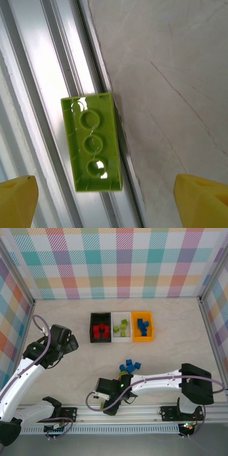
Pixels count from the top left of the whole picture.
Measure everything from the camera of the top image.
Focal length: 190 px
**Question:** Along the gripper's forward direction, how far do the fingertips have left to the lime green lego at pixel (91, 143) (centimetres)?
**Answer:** That'd be 3.4 cm.

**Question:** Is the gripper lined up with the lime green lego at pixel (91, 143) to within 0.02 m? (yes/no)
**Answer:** Yes

